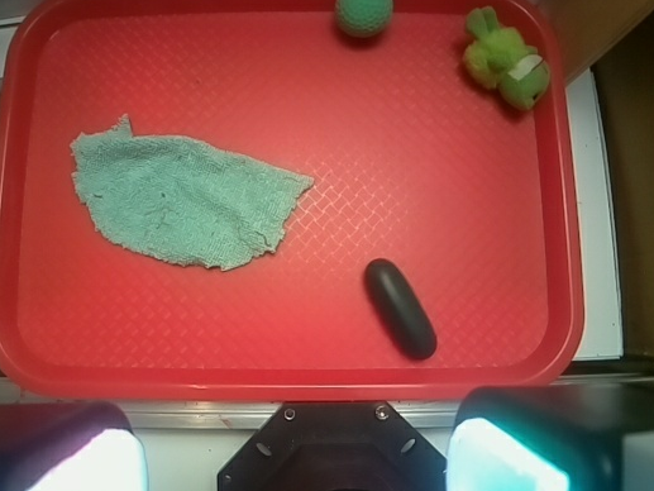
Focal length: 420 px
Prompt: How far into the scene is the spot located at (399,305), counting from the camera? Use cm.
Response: 27 cm

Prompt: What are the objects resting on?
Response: They are resting on a red tray with a textured surface.

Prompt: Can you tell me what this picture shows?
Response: A view from above a gripper shows a red tray holding a pale green piece of cloth, a dark elongated object, a teal ball and a yellow-green plush toy.

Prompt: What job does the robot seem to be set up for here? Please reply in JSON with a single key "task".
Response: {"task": "picking up or sorting assorted objects"}

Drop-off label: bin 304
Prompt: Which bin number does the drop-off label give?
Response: Bin 304

